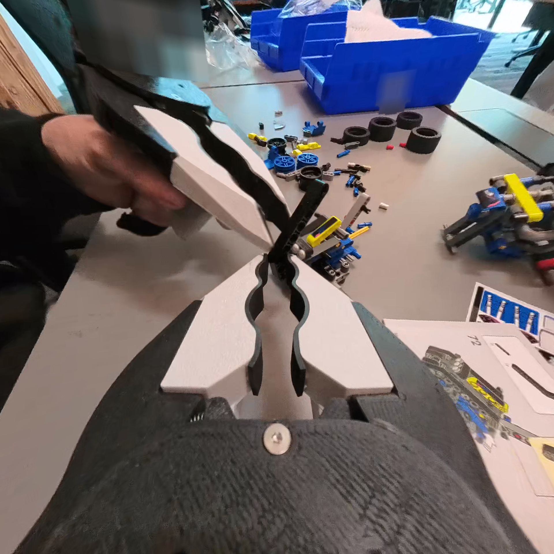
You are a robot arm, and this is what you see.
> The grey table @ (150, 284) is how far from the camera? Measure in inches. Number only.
8.8
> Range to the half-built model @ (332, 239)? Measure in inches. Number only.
7.8
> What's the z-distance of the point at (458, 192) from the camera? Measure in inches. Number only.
11.8
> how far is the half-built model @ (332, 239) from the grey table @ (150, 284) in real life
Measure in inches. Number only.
6.9
